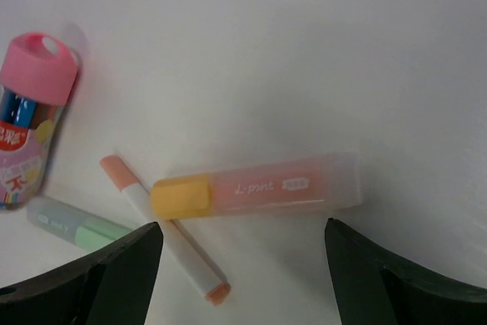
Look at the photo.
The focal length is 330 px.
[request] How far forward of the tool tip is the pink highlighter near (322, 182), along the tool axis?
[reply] 1.4 cm
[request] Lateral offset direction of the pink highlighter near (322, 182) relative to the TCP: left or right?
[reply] Right
